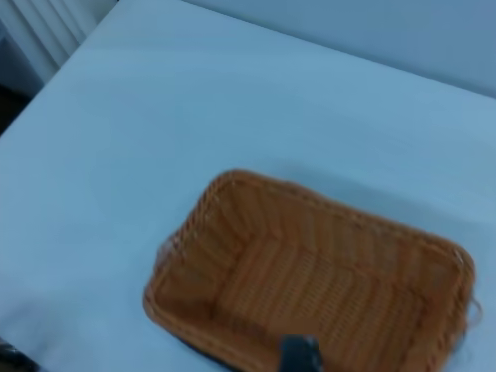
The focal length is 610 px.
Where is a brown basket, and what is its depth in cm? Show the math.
Pixel: (319, 297)
Edge pixels: (184, 222), (446, 360)
Size in pixels = sqrt((446 - 184)**2 + (360 - 222)**2) = 296 px
Physical size ~ 32.1 cm
Depth = focal length * physical size / size in pixels = 610 * 32.1 / 296 = 66.2 cm
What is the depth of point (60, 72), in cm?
100.0
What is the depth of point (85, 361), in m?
0.760
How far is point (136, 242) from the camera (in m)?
0.819
